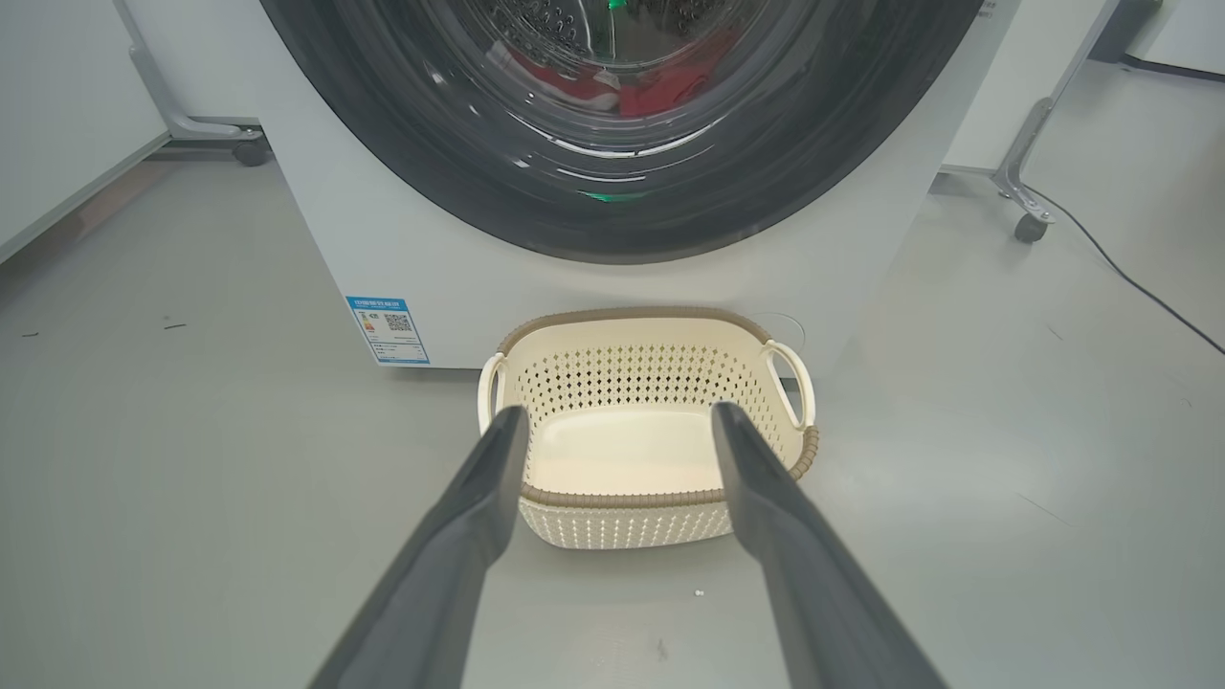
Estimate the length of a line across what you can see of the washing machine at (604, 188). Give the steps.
True size ≈ 53.8 cm
Edges: (291, 188), (926, 188)
Size in pixels = 926 − 291 = 635 px
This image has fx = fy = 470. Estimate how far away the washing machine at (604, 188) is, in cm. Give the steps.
Depth = focal length × true size ÷ size in pixels = 470 × 53.8 ÷ 635 = 39.8 cm
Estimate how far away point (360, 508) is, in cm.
44.6
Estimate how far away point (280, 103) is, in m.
0.342
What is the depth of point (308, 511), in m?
0.440
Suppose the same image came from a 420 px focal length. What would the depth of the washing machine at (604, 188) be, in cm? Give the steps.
Depth = focal length × true size ÷ size in pixels = 420 × 53.8 ÷ 635 = 35.6 cm
